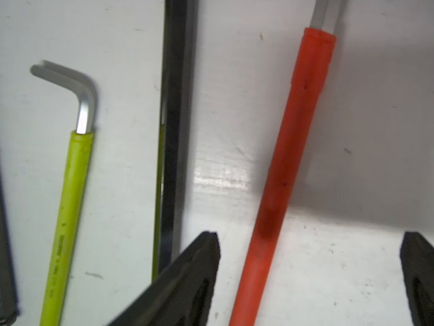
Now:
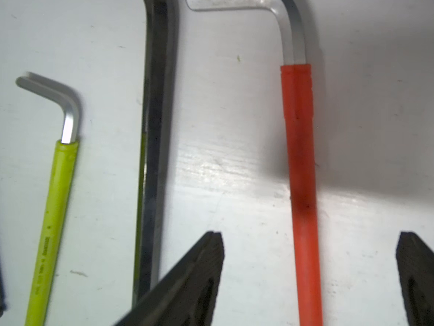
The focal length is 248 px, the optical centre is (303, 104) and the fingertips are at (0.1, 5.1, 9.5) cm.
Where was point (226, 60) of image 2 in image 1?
[249, 39]
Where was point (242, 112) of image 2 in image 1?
[266, 95]
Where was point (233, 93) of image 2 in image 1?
[256, 74]
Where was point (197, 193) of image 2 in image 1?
[218, 185]
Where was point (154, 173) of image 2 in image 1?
[173, 163]
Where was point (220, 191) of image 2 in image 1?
[242, 183]
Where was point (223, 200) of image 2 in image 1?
[246, 192]
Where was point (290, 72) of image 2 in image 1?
[314, 36]
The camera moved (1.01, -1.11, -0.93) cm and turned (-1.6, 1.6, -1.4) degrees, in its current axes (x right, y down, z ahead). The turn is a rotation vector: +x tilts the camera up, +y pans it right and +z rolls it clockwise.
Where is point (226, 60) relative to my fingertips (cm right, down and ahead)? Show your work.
Same point in image 1: (249, 39)
Lens distortion: small
Without the rotation = (249, 39) rotated by (1.6, -1.6, 1.4) degrees = (243, 30)
Disparity in y = 30 - 60 = -30 px
Pixels from centre = 30 - 104 = -74 px
Depth = (focal length * move down - pixels from centre * move ahead) / disparity = (248 * (-1.11) - (-74) * (-0.93)) / (-30) = (-275.28 - 68.82) / (-30) = -344.1 / (-30) = 11.5 cm
Right of the camera = (x - centre x) * depth / focal length = (226 - 303) * 11.5 / 248 = -3.6 cm
Down from the camera = (y - centre y) * depth / focal length = (60 - 104) * 11.5 / 248 = -2.0 cm
From the fingertips = (right, down, depth) - fingertips = (-3.6, -2.0, 11.5) - (0.1, 5.1, 9.5) = (-3.7, -7.1, 2.0) cm
Would closing now pinch that exact spot? no
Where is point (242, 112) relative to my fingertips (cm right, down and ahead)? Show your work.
Same point in image 1: (266, 95)
Lens distortion: small
Without the rotation = (266, 95) rotated by (1.6, -1.6, 1.4) degrees = (259, 87)
Disparity in y = 87 - 112 = -25 px
Pixels from centre = 87 - 104 = -17 px
Depth = (focal length * move down - pixels from centre * move ahead) / disparity = (248 * (-1.11) - (-17) * (-0.93)) / (-25) = (-275.28 - 15.81) / (-25) = -291.09 / (-25) = 11.6 cm
Right of the camera = (x - centre x) * depth / focal length = (242 - 303) * 11.6 / 248 = -2.9 cm
Down from the camera = (y - centre y) * depth / focal length = (112 - 104) * 11.6 / 248 = 0.4 cm
From the fingertips = (right, down, depth) - fingertips = (-2.9, 0.4, 11.6) - (0.1, 5.1, 9.5) = (-3.0, -4.7, 2.1) cm
Would closing now pinch that exact spot? no
